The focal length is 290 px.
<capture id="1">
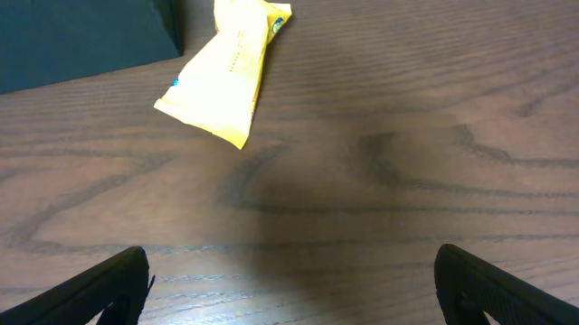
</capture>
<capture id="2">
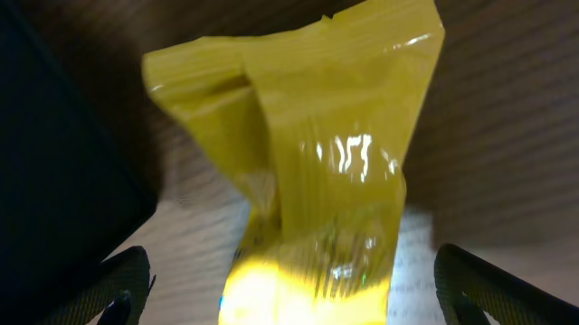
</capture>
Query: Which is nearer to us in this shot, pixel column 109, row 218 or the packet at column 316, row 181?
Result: The packet at column 316, row 181
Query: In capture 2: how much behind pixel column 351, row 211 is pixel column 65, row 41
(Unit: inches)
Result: 1.2 in
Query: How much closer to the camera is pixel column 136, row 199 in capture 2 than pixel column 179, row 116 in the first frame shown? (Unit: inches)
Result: 3.6 in
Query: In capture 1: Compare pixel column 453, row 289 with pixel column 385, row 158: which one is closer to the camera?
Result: Pixel column 453, row 289
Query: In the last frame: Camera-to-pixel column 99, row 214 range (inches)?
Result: 3.8 in
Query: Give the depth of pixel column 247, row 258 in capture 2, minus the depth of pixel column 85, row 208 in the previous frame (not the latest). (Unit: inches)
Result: -4.7 in
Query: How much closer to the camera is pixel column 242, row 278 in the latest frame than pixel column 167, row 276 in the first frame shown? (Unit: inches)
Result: 4.1 in
